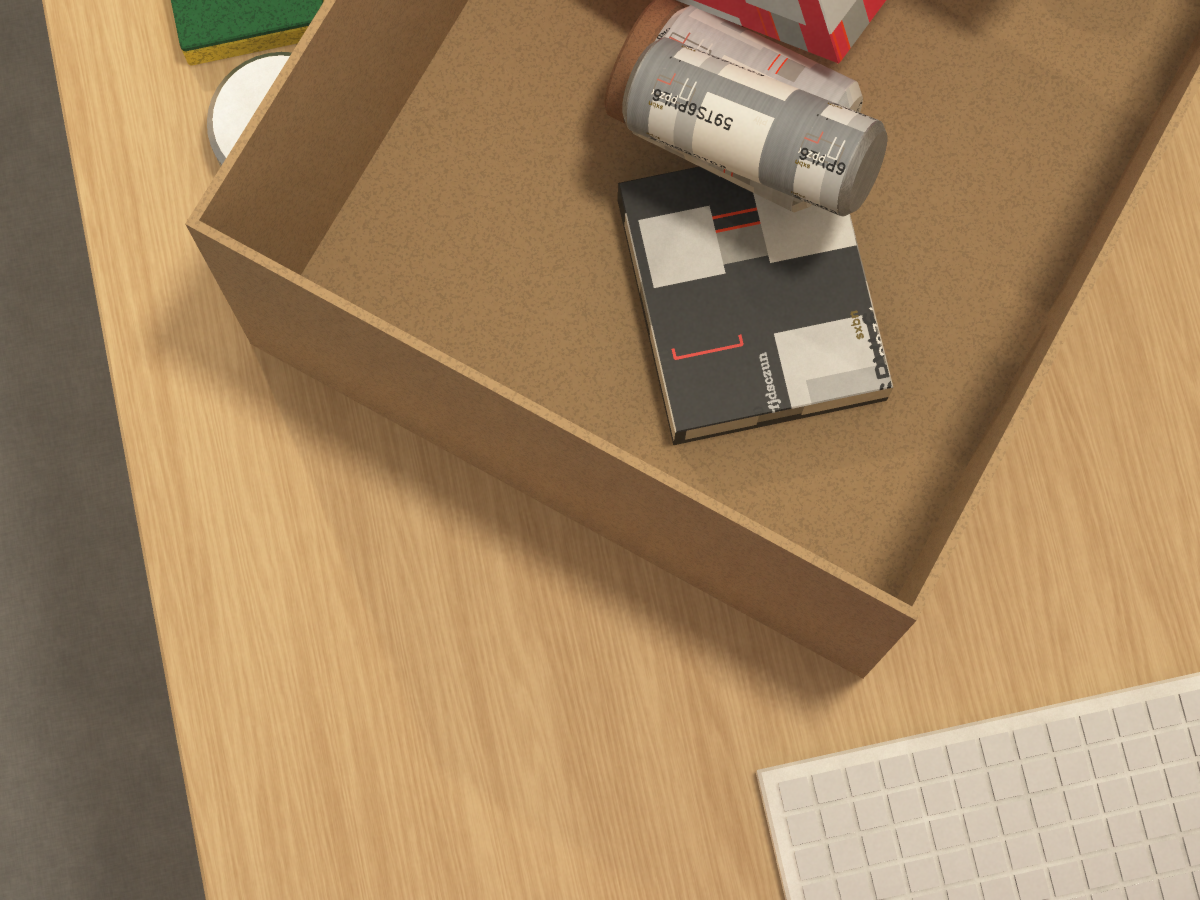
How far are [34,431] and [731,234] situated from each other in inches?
41.48

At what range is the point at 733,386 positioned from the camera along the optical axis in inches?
50.97

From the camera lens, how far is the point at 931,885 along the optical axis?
125.2 centimetres

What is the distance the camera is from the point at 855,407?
52.19 inches

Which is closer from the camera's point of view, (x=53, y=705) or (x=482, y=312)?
(x=482, y=312)

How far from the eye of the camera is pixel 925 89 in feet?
4.490

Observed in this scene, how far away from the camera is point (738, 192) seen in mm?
1320

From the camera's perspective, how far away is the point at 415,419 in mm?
1281

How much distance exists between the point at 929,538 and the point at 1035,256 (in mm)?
185

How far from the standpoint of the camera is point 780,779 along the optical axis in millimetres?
1268

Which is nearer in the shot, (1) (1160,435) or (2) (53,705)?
(1) (1160,435)

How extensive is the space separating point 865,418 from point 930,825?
9.20 inches

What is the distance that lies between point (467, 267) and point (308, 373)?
111 mm

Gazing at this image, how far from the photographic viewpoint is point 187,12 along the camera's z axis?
1.351 metres

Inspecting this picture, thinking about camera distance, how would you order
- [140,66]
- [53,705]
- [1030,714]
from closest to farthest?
[1030,714] → [140,66] → [53,705]

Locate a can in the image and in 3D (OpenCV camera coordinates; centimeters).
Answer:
(754, 126), at (8.0, -16.7, 119.2)

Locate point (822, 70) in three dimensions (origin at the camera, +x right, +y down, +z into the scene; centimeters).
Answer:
(12.2, -20.8, 126.6)

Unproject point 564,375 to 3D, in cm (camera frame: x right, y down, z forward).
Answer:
(-2.0, -4.3, 132.9)
